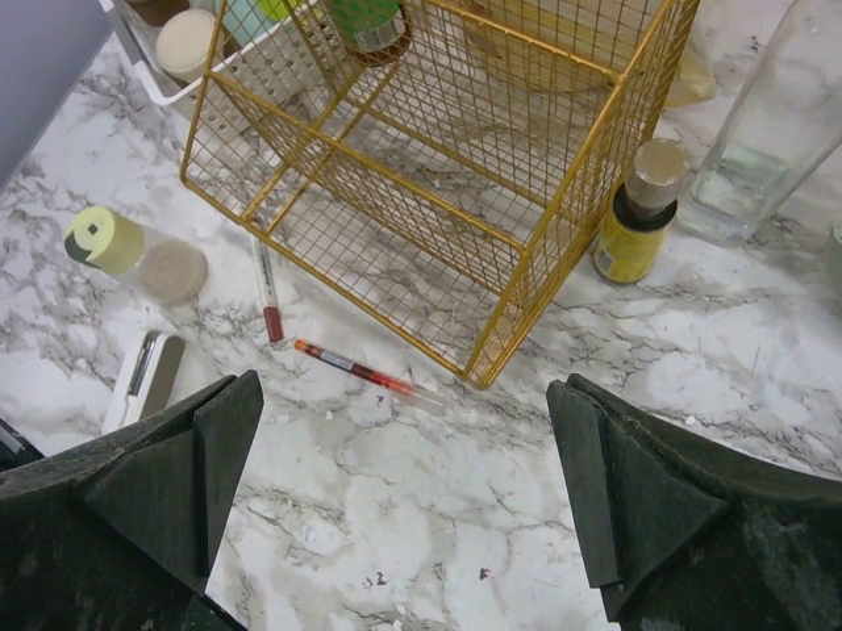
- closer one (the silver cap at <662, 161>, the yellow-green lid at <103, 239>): The silver cap.
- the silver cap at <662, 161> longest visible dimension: 4 cm.
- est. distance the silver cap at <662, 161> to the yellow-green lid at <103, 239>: 39 cm.
